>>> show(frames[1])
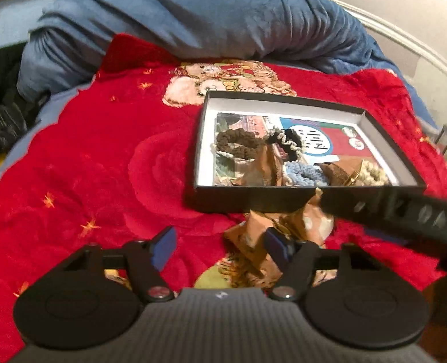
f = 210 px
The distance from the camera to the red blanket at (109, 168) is 23.8 centimeters.
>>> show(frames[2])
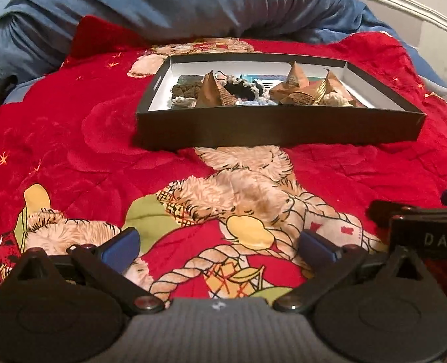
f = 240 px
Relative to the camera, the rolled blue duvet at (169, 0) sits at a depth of 47.8 centimeters.
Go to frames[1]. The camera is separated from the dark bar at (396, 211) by 8.8 centimeters.
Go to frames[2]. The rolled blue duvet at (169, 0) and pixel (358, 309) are 67.0 centimeters apart.
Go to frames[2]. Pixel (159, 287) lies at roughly 12.4 centimeters from the camera.
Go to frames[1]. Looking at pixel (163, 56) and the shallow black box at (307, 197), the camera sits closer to the shallow black box at (307, 197).
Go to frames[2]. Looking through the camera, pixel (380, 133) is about 22.1 centimeters away.
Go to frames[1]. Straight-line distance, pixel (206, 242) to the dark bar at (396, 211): 16.0 centimeters.
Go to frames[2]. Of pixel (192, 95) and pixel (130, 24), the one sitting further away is pixel (130, 24).
